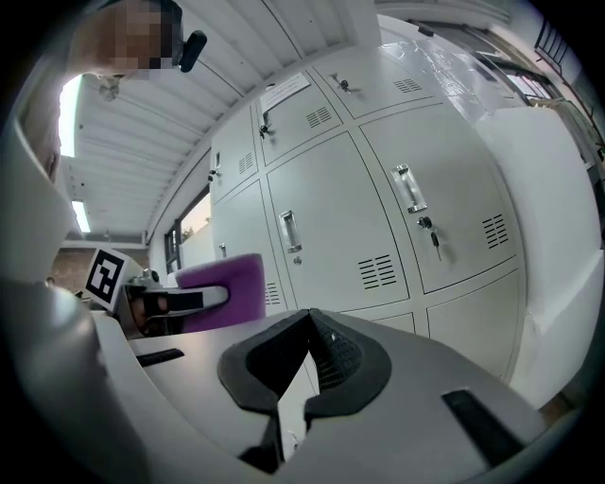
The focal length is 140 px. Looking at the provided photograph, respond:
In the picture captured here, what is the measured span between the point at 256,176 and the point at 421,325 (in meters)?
0.588

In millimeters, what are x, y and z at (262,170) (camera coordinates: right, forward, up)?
(-142, 414, 219)

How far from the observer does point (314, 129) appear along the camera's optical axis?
346mm

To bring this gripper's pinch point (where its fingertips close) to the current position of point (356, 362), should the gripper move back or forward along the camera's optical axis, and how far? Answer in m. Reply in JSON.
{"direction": "back", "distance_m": 0.053}

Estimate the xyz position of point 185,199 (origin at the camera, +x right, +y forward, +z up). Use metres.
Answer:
(-2.123, 2.006, 0.702)

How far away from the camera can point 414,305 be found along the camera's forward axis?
23.5 centimetres

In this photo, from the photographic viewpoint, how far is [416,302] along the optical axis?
0.767 feet

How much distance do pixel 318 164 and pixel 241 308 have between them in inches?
13.73

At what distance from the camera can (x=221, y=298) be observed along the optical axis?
0.156 m

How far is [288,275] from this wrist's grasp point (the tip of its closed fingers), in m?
0.257

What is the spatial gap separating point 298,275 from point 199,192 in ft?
8.413

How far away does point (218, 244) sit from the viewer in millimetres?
489

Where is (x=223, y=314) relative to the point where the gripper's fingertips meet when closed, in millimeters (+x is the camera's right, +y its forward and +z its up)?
(-98, 46, -40)

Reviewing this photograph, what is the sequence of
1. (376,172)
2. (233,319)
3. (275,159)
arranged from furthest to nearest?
1. (275,159)
2. (376,172)
3. (233,319)

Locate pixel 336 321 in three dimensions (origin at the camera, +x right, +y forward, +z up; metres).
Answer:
(0.018, 0.084, -0.053)

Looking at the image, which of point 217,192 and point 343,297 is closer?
point 343,297

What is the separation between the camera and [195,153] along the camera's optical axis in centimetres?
139.6

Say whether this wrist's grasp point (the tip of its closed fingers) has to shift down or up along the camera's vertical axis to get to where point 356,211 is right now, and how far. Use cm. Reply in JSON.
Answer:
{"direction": "up", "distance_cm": 11.5}

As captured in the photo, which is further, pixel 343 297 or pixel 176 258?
pixel 176 258

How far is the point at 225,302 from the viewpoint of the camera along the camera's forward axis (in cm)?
15.8

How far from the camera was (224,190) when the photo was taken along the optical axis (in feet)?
1.618

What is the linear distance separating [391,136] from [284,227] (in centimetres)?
34.9

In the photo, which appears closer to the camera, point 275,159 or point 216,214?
point 275,159

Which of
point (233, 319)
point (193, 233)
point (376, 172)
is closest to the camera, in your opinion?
point (233, 319)

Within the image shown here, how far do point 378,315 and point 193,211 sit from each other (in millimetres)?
2996

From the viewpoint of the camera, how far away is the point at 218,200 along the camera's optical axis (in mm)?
506

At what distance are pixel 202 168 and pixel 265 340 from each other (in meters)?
2.336
